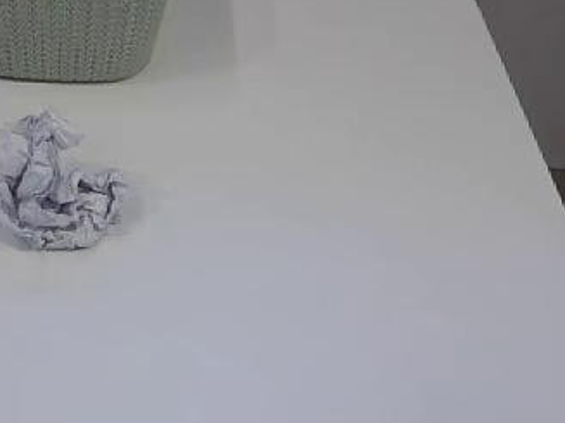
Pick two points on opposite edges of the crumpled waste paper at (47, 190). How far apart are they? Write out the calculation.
Actual size ≈ 7.0 cm
Edge pixels: (0, 144), (99, 240)
Apparent size = √((99 - 0)² + (240 - 144)²) = 138 px
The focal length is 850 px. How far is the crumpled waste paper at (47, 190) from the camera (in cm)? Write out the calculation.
Depth = focal length × actual size / apparent size = 850 × 7.0 / 138 = 43.1 cm
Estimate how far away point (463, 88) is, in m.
0.579
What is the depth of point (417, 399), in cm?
40.8
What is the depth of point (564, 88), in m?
1.504
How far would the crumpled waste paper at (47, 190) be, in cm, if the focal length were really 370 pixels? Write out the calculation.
Depth = focal length × actual size / apparent size = 370 × 7.0 / 138 = 18.8 cm
